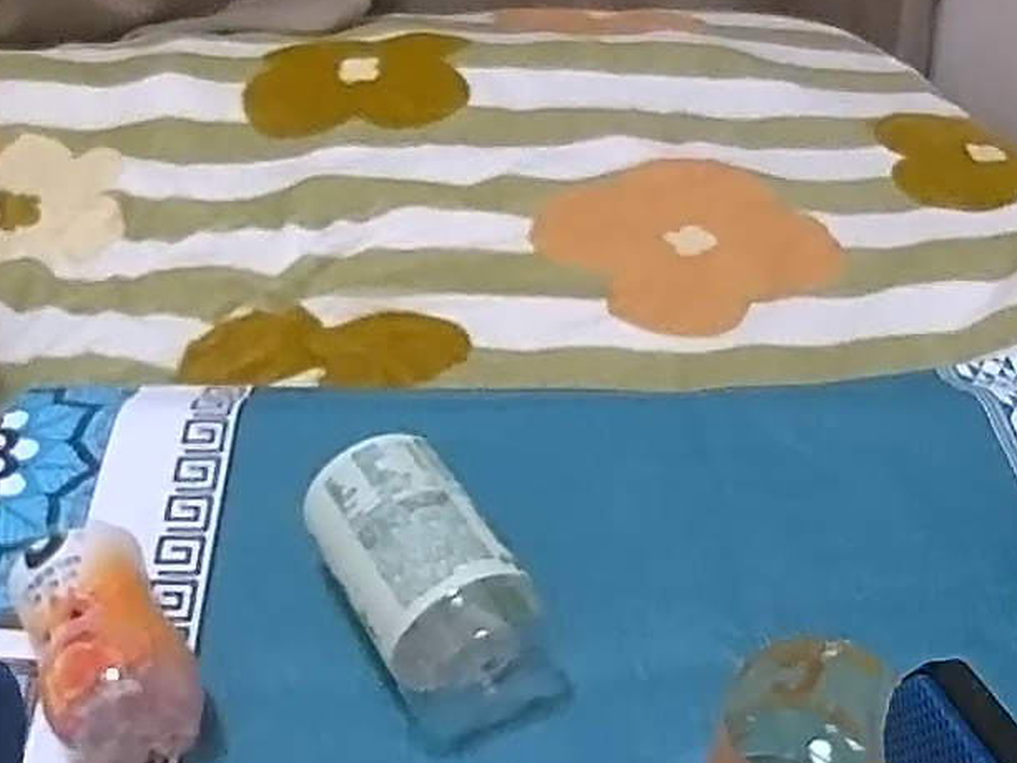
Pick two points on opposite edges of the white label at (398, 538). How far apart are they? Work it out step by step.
Real size ≈ 5.8 cm
Edges: (334, 577), (467, 498)
Size in the image = √((467 - 334)² + (577 - 498)²) = 155 px
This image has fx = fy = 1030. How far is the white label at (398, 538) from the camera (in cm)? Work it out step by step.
Distance = focal length × real size / size in the image = 1030 × 5.8 / 155 = 38.5 cm
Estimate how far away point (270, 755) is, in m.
0.363
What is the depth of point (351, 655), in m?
0.400
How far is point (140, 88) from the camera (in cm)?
116.9
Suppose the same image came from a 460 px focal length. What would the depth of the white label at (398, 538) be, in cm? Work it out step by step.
Distance = focal length × real size / size in the image = 460 × 5.8 / 155 = 17.2 cm
